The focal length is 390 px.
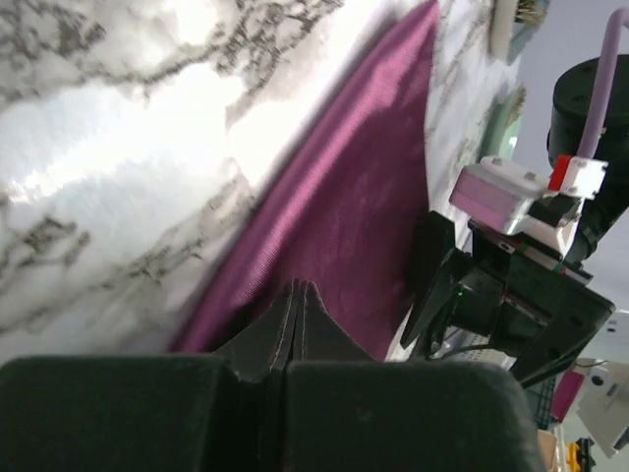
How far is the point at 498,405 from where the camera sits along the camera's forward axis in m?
0.030

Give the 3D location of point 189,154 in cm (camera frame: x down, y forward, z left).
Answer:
(-2.3, 10.2, 3.4)

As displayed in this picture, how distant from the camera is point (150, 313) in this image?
0.105m

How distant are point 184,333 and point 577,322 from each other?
0.219m

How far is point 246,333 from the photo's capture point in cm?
9.1

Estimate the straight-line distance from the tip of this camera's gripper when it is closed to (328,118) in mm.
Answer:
67

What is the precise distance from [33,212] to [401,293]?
274 mm

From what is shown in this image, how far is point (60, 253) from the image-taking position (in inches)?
3.15

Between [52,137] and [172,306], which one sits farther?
[172,306]

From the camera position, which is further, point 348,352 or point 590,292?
point 590,292

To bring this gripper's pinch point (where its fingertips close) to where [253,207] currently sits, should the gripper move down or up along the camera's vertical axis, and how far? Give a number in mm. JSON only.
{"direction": "up", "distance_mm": 30}

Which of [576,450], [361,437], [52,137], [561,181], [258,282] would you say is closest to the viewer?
[361,437]

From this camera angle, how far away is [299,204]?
0.465 feet

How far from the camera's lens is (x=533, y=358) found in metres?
0.245

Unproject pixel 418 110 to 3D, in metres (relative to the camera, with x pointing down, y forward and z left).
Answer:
(-0.073, 0.216, -0.057)

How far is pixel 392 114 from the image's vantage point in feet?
0.628

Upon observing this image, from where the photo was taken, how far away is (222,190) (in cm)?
11.6

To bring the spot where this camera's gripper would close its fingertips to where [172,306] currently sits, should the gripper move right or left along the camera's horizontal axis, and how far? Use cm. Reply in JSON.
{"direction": "left", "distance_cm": 3.6}

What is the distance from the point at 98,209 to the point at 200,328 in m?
0.050

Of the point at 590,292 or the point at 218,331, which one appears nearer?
the point at 218,331

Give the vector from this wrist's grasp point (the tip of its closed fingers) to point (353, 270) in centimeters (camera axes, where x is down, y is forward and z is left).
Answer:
(-0.2, 7.0, -2.7)

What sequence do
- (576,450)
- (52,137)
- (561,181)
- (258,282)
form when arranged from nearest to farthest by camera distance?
1. (52,137)
2. (258,282)
3. (561,181)
4. (576,450)

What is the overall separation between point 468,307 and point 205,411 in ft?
1.891

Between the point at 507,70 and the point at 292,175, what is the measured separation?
501 millimetres

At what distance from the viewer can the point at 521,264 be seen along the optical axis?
0.804 feet

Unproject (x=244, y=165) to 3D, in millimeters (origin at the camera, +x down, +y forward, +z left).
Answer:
(-24, 121, 23)

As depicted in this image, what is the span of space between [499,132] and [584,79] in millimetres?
280
